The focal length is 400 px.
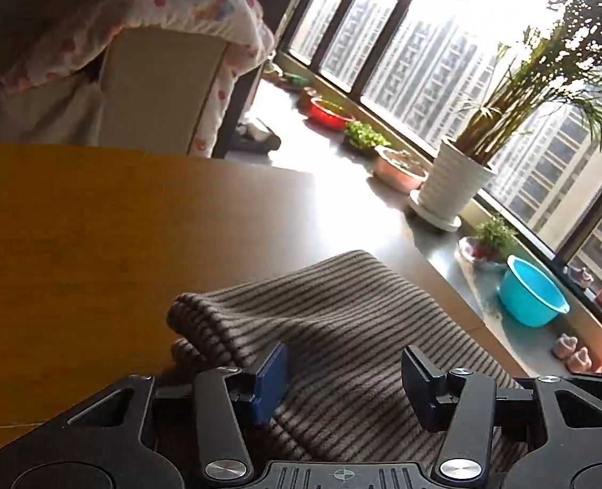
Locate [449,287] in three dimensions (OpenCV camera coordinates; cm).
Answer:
(15.4, 4.5, 39.6)

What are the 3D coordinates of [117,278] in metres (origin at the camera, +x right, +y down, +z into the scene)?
(-0.115, 0.020, 0.230)

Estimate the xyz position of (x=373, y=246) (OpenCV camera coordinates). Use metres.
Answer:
(0.073, 0.002, 0.399)

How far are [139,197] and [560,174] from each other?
208.2cm

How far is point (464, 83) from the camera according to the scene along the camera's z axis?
7.408 feet

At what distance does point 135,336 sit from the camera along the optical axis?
0.663ft

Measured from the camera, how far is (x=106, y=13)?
52.3cm

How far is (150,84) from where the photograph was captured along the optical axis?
26.84 inches

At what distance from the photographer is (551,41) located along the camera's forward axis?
1.452m

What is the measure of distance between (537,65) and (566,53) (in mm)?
173

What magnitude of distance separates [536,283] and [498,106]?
34.64 inches

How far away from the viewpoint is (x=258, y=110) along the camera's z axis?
7.892ft

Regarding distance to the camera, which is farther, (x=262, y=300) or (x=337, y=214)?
(x=337, y=214)

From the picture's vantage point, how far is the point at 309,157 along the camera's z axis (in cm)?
211.3

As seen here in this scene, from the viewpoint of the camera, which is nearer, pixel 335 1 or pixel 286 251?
pixel 286 251

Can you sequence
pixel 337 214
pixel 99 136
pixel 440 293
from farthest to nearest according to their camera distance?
pixel 99 136, pixel 337 214, pixel 440 293

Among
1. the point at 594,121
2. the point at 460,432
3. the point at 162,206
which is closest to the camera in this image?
the point at 460,432

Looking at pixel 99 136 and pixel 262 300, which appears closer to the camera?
pixel 262 300

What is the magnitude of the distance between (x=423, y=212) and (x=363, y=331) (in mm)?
1915

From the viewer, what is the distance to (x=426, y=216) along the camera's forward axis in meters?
1.972

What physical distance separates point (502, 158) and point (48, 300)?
2.266 meters

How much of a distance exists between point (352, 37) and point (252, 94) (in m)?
1.767

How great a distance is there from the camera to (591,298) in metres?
1.597
